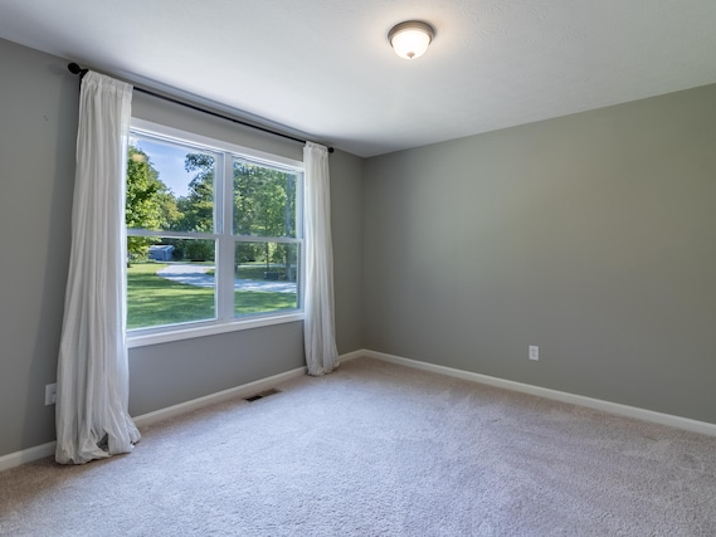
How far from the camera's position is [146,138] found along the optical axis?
278cm

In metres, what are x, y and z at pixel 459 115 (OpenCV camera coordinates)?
(0.89, -1.33, 3.12)

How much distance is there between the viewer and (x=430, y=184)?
3.94 meters

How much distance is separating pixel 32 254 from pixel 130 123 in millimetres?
1068

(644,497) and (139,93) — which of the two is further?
(139,93)

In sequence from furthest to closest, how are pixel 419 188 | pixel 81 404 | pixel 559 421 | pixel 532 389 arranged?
pixel 419 188 → pixel 532 389 → pixel 559 421 → pixel 81 404

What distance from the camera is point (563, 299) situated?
123 inches

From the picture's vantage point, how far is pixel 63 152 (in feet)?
7.65

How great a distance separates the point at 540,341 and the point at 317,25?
3.01 m

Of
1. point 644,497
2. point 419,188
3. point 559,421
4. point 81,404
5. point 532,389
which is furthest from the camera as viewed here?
point 419,188

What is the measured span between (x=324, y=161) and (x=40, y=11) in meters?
2.37

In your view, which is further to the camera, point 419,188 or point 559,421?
point 419,188

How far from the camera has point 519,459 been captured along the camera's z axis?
2.19 metres

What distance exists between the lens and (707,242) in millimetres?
2515

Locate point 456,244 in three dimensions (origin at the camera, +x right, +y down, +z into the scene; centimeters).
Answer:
(103, -25, 376)

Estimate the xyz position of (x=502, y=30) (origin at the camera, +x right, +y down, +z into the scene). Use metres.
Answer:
(0.79, -1.30, 1.96)

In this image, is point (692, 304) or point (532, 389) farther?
point (532, 389)

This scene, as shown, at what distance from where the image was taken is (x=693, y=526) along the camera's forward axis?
5.34ft

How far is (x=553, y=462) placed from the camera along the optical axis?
85.0 inches

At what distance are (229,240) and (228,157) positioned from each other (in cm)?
74

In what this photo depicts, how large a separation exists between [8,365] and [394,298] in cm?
326

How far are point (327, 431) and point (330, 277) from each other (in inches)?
69.2

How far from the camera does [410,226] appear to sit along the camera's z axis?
411cm
